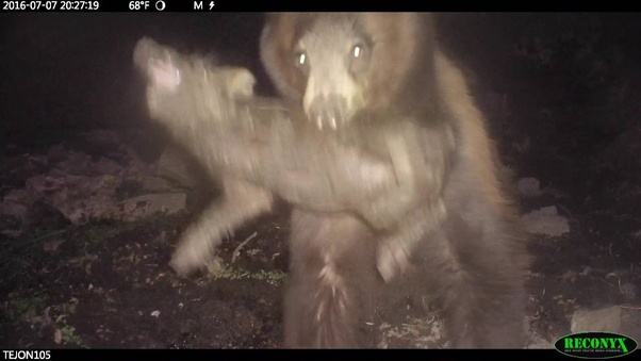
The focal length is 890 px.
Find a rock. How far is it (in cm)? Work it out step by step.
Location: (152, 204)
Endpoints: (122, 210), (186, 197)
Span in pixels = sqrt((186 - 122)**2 + (210 - 197)**2) = 65 px
Real span ~ 25.0 cm
Distance from the camera = focal length * real span / span in pixels = 890 * 25.0 / 65 = 342.3 cm
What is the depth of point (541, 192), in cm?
368.9
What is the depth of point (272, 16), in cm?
325.3
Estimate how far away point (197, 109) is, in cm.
282.4
